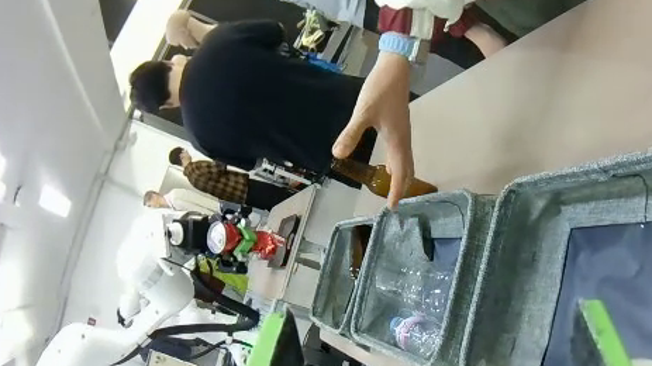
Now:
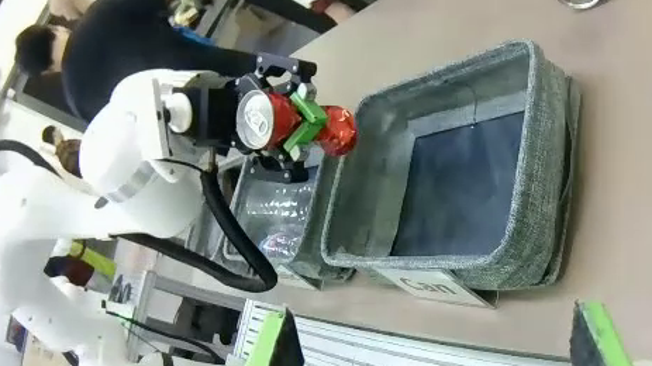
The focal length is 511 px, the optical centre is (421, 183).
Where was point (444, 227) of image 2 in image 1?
hidden
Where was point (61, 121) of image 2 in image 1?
[190, 141]
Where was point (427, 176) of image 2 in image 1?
[586, 280]
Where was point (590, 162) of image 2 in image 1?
out of view
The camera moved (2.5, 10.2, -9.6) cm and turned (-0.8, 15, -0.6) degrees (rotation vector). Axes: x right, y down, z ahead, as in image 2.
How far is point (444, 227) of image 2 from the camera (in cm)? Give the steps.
In image 1: hidden, so can't triangulate
Depth by eye ≈ 57.2 cm
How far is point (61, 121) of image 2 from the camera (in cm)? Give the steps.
In image 1: (190, 141)
Lens distortion: too large to triangulate
Depth by eye ≈ 498.1 cm
